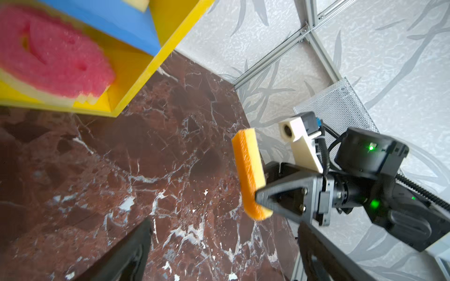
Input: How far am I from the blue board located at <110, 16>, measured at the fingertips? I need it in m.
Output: 0.182m
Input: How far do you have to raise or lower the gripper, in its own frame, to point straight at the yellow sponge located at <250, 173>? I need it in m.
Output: 0.040m down
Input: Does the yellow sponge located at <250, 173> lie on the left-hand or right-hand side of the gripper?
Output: right
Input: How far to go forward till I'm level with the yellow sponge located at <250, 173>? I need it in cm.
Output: 10.4cm
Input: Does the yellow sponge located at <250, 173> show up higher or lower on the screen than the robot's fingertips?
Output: higher
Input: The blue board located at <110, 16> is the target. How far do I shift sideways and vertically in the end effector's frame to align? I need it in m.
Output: 0.095m left; 0.116m up
